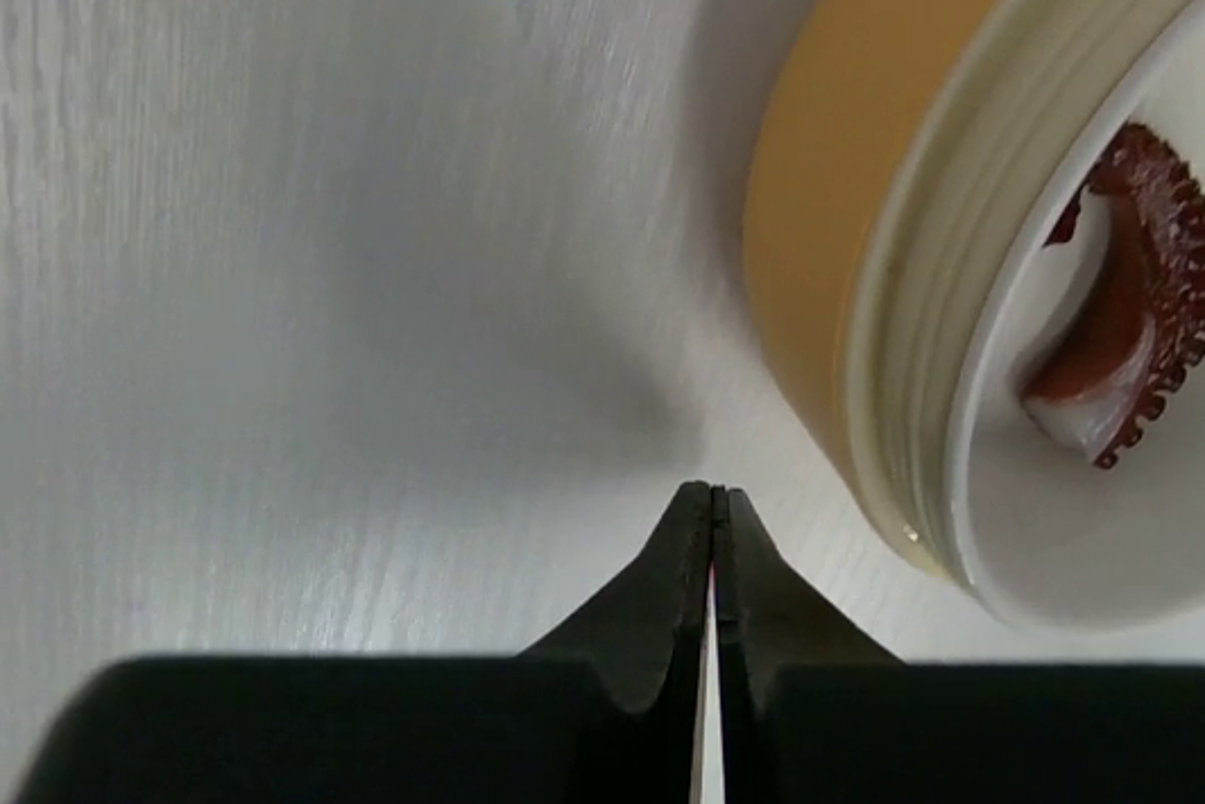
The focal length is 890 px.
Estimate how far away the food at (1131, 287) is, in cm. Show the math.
Physical size ≈ 4.5 cm
Edge pixels: (1042, 426), (1197, 186)
Size in the image = √((1197 − 1042)² + (426 − 186)²) = 286 px
Depth = focal length × physical size / size in the image = 890 × 4.5 / 286 = 14.0 cm
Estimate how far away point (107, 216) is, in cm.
10.1
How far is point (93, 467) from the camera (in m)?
0.116
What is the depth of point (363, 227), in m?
0.113
